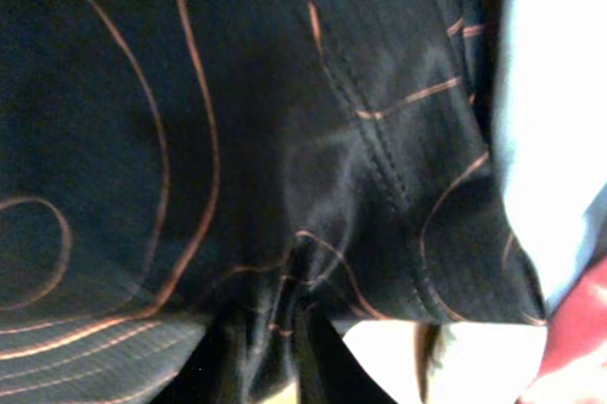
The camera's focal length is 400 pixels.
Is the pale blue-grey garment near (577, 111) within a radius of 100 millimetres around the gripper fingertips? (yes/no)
yes
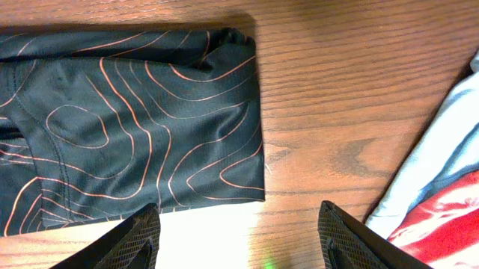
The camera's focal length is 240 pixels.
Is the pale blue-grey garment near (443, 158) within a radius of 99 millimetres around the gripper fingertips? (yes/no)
no
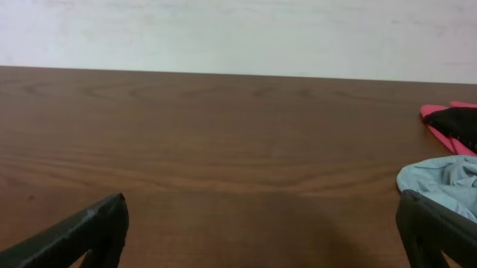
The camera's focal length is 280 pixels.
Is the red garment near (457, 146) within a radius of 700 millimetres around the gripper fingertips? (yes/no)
yes
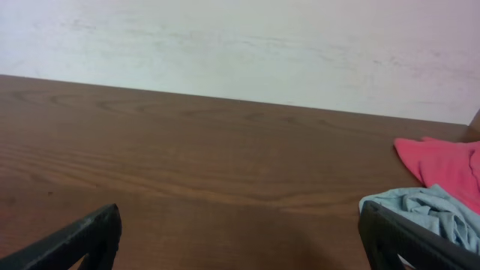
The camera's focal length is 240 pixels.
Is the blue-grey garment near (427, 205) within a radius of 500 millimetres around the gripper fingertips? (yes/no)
yes
